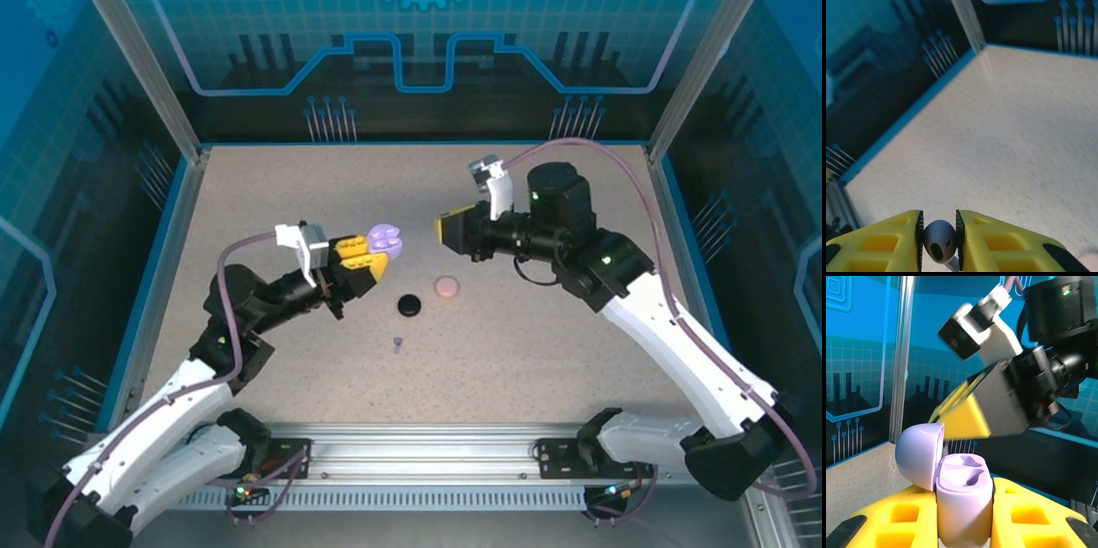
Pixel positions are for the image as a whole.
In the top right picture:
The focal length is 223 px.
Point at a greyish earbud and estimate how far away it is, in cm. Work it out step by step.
Pixel: (939, 241)
Opposite edges: (925, 247), (956, 244)
Apparent size = sqrt((956 - 925)^2 + (247 - 244)^2) = 31 px
Actual size ≈ 1.2 cm
Depth = focal length * actual size / apparent size = 223 * 1.2 / 31 = 8.6 cm
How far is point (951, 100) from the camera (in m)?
0.721
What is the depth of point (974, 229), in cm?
7.0
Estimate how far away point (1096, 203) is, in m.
0.368
